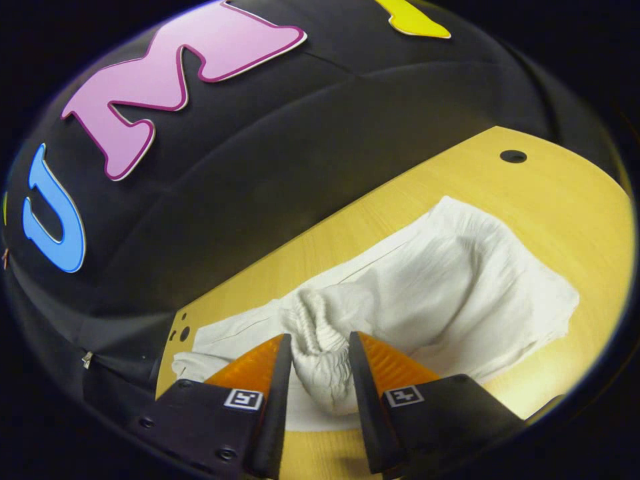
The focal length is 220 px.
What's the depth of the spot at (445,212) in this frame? 26.0 centimeters
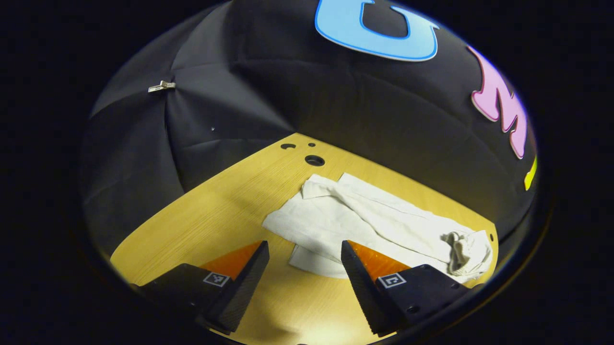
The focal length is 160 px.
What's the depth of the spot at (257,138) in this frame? 51.3 centimeters
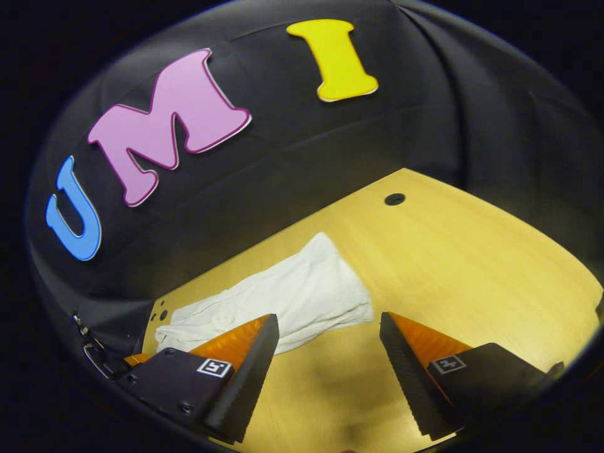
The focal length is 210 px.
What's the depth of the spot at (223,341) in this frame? 10.2 centimeters
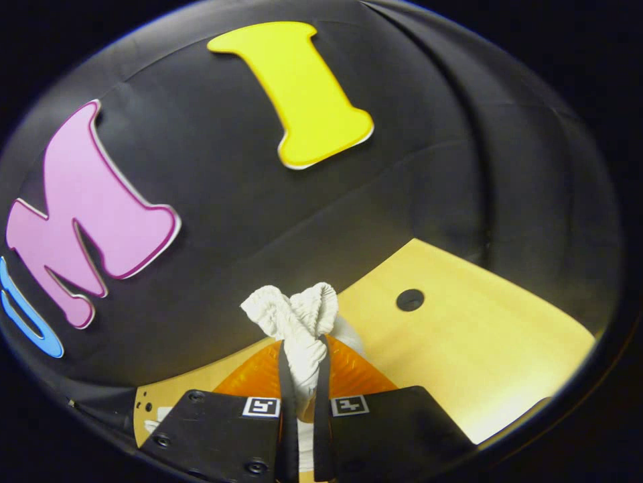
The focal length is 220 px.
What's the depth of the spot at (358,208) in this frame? 37.2 centimeters
